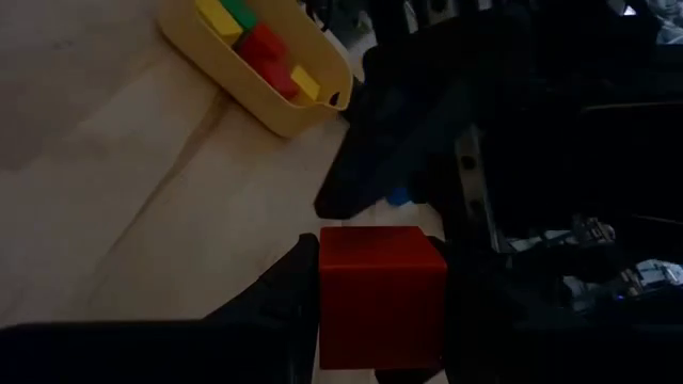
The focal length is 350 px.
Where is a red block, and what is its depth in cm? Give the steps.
Pixel: (381, 293)
Opposite edges: (320, 299), (444, 299)
Span in pixels = 444 - 320 = 124 px
Physical span: about 3.0 cm
Distance = focal length * physical span / span in pixels = 350 * 3.0 / 124 = 8.5 cm
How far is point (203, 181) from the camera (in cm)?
21.6
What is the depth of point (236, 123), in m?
0.265
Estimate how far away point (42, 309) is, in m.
0.131
